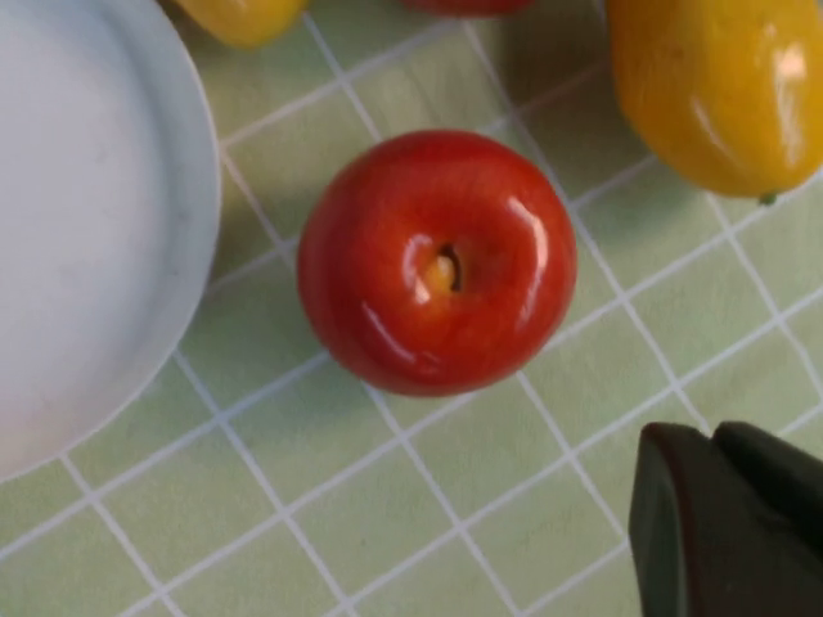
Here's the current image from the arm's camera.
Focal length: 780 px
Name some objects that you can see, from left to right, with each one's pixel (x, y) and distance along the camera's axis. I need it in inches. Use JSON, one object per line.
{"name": "white plate", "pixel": [109, 176], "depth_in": 9.9}
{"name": "red apple", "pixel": [435, 262], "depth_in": 8.0}
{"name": "yellow fruit", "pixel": [728, 94], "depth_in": 9.3}

